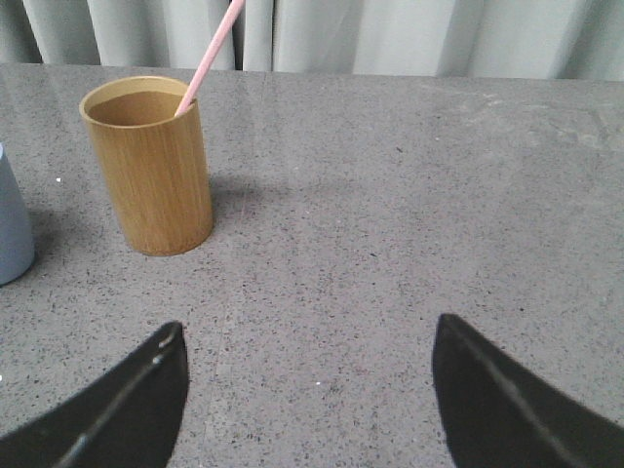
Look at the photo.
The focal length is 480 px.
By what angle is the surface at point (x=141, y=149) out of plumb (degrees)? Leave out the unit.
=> 0
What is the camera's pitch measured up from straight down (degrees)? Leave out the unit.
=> 46
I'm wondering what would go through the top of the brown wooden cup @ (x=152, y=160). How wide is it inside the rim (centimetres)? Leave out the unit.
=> 7.2
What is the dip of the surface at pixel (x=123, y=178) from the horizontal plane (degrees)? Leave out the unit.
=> 87
